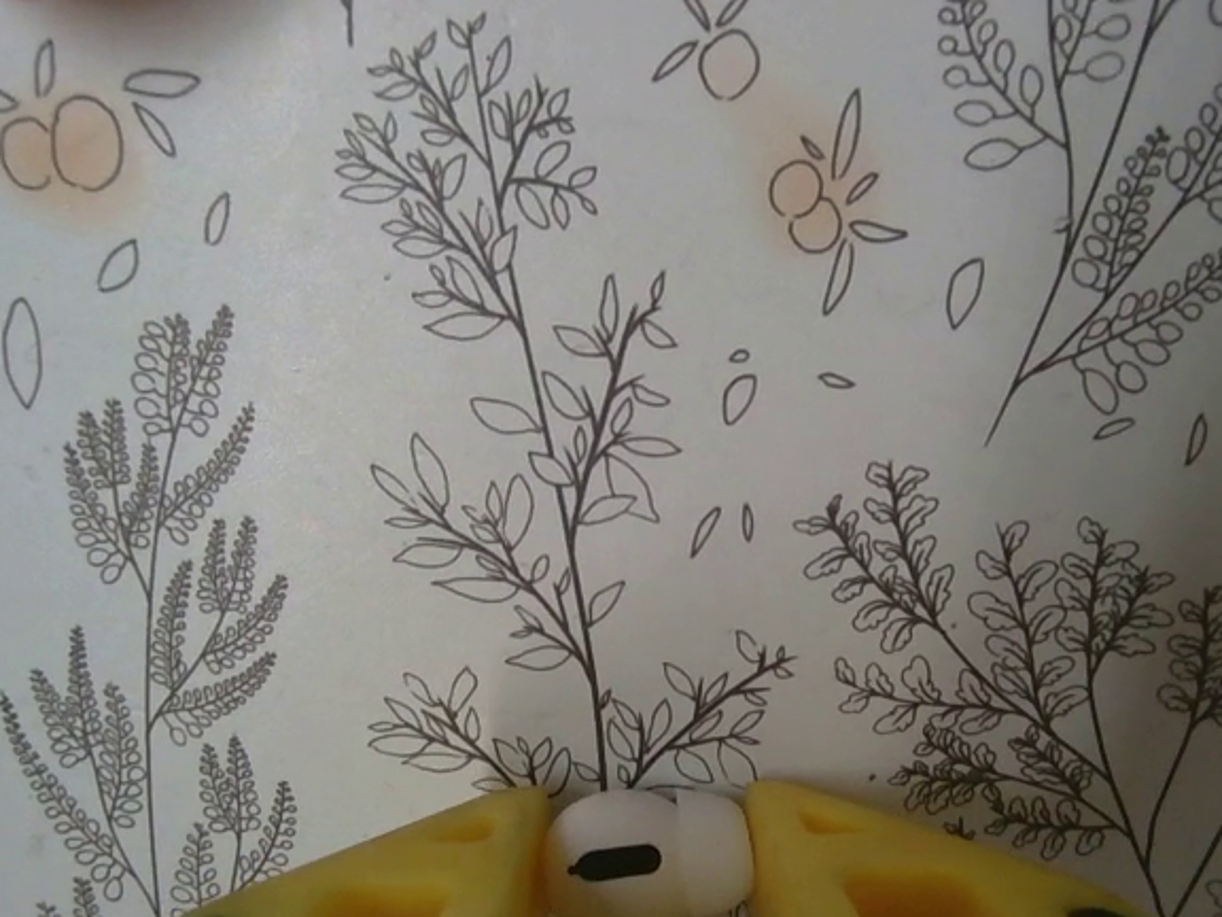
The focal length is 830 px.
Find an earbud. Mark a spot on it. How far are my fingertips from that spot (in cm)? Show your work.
Where the fingertips would meet: pixel (646, 824), depth ≈ 9.3 cm
Earbud: pixel (641, 864), depth ≈ 8.3 cm
Ahead = object depth - fingertip depth = 8.3 - 9.3 = -1.0 cm
Right of the fingertips ≈ -0.1 cm
Down from the fingertips ≈ 0.0 cm
Straight-line distance = √(ahead² + right² + down²) = √((-1.0)² + (-0.1)² + 0.0²) = 1.0 cm
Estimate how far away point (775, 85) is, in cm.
7.6
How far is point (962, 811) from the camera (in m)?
0.091
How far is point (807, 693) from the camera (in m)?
0.090
